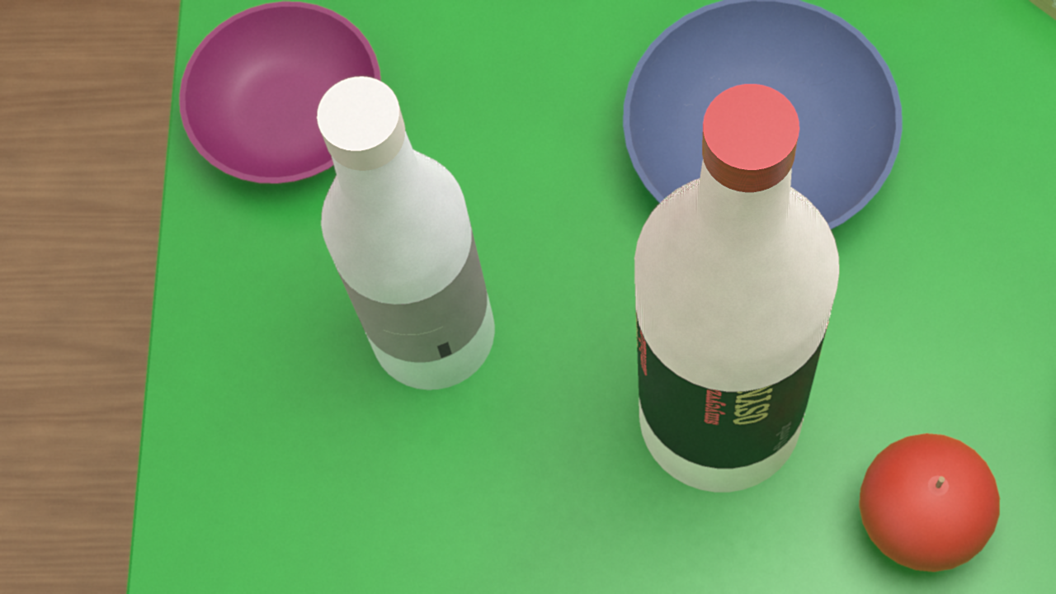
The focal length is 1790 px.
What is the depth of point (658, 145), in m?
0.880
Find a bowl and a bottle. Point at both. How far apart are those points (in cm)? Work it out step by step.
Bowl: pixel (270, 88), depth ≈ 91.5 cm
Bottle: pixel (402, 242), depth ≈ 70.9 cm
Offset in the image plane ≈ 11.8 cm
Depth offset = 91.5 − 70.9 = 20.6 cm
Total distance = √(offset in the image plane² + depth offset²) = √(11.8² + 20.6²) = 23.7 cm
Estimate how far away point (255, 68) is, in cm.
91.8
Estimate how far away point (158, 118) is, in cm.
190.9
